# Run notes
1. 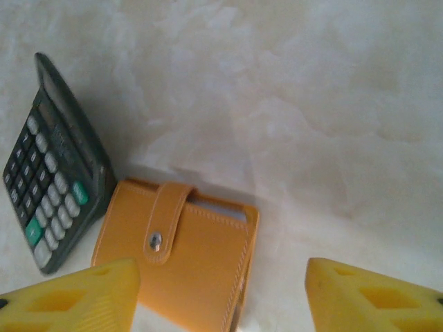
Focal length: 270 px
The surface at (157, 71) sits 0.203 m from the camera.
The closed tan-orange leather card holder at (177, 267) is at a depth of 0.151 m.
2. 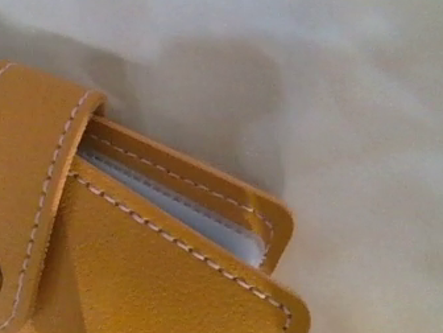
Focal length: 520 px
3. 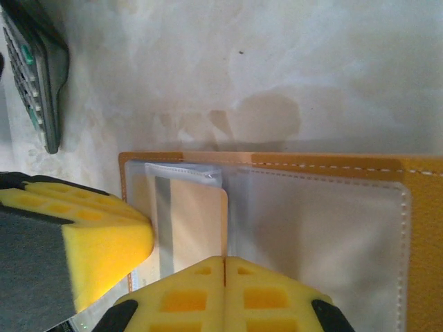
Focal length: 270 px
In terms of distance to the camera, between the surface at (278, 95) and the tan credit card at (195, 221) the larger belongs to the tan credit card at (195, 221).
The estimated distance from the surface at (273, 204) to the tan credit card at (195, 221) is 0.034 m.
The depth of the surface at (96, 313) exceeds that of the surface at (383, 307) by 0.191 m.
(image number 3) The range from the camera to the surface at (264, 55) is 0.087 m.
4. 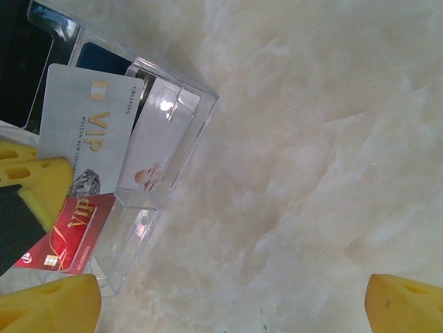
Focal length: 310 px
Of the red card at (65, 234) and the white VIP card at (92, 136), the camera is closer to the white VIP card.
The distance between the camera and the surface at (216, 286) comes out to 0.204 m.
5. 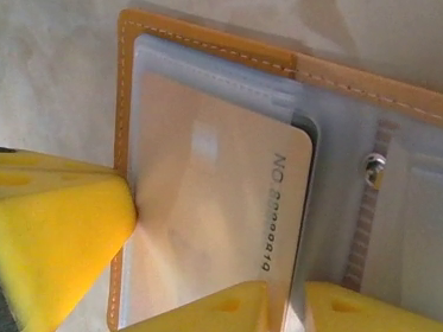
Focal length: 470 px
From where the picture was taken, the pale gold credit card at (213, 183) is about 0.106 m away.
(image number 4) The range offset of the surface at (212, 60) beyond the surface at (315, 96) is 0.050 m.
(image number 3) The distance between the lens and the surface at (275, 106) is 0.087 m.
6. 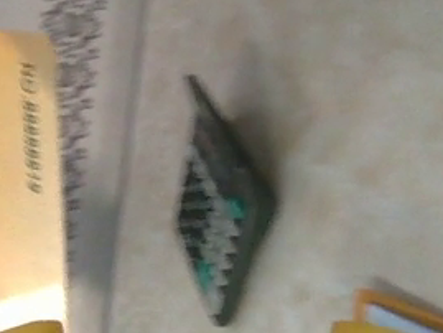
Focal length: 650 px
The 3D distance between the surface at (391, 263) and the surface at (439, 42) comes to 0.108 m.
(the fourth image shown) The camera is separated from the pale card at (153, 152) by 0.219 m.
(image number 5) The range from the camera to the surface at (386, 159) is 0.078 m.
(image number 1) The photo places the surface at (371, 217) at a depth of 0.134 m.
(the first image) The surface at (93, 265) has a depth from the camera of 0.181 m.
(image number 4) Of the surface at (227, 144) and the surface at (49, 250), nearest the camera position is the surface at (227, 144).
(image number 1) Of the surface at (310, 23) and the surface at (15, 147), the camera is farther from the surface at (15, 147).
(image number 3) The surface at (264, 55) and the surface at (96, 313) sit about 0.285 m from each other.
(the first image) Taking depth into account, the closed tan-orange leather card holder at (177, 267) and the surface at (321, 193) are 0.089 m apart.
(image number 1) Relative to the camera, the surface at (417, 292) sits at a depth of 0.067 m.
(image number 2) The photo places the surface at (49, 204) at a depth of 0.086 m.
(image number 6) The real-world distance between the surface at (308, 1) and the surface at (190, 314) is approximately 0.265 m.
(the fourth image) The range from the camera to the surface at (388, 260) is 0.141 m.
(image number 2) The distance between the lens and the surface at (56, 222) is 0.089 m.
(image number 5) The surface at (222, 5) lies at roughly 0.100 m from the camera.
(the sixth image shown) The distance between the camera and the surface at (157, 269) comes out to 0.603 m.
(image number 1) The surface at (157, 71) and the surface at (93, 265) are 0.144 m apart.
